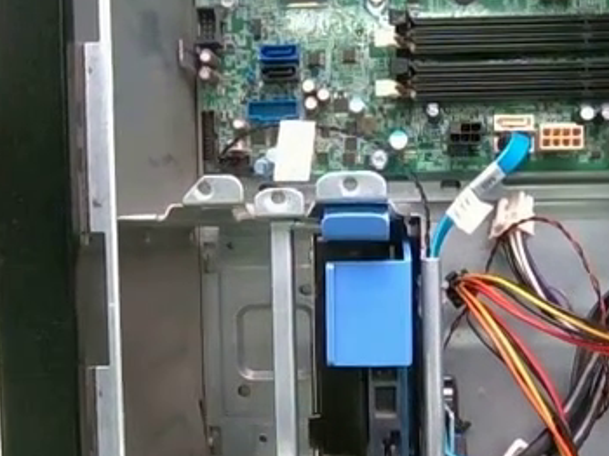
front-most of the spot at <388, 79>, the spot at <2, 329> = spot at <2, 329>
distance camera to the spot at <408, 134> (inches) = 12.1
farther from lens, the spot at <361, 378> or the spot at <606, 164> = spot at <606, 164>
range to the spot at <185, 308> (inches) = 12.0
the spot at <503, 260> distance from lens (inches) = 12.1
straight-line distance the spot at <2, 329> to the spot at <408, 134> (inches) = 7.7
